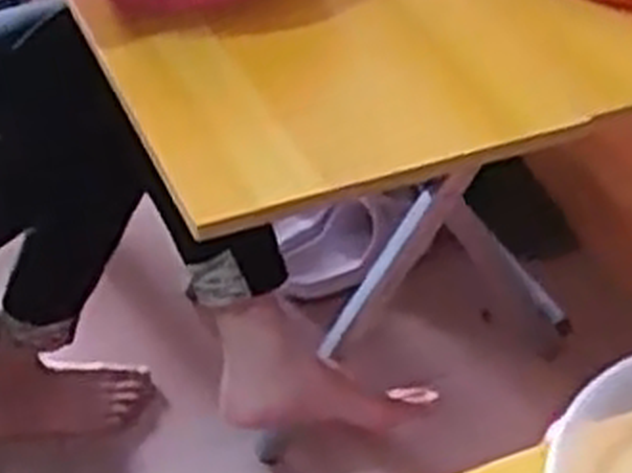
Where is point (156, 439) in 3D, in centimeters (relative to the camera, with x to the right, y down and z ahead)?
(-17.1, 21.6, 122.0)

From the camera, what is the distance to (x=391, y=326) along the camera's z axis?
1.354m

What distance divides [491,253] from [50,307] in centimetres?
48.4

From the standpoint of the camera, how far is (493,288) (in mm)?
1352

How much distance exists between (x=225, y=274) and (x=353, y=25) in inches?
10.87

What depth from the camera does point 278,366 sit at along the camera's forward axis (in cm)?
109.6

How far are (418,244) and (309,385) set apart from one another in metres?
0.175

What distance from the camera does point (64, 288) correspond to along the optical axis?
3.658 feet

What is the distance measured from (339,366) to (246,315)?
0.350ft

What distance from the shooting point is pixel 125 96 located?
3.152ft

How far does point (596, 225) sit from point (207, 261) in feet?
1.407

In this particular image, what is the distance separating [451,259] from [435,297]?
6.1cm

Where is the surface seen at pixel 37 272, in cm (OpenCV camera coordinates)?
(-27.0, 3.6, 108.6)

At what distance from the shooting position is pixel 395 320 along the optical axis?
1355 millimetres

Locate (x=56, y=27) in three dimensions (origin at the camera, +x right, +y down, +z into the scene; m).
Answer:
(-0.231, -0.186, 0.986)

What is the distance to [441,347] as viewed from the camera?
1338 millimetres

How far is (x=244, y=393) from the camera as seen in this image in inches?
43.21

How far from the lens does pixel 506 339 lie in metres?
1.336
